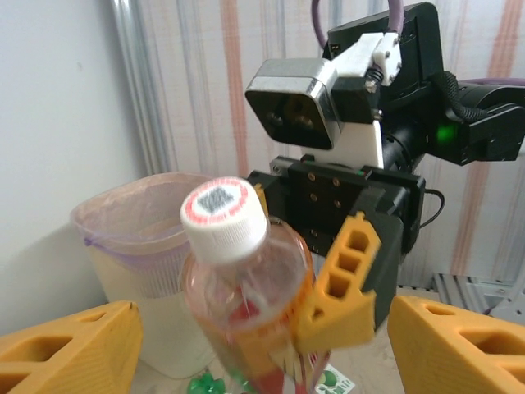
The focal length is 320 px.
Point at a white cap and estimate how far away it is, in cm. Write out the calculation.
Location: (223, 217)
Endpoints: (207, 182), (240, 259)
Size in pixels = √((240 - 207)² + (259 - 182)²) = 84 px
Real size ≈ 3.1 cm
Distance from the camera = focal length · real size / size in pixels = 320 · 3.1 / 84 = 11.8 cm
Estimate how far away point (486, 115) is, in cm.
21.9
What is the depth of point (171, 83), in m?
0.79
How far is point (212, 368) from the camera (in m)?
0.58
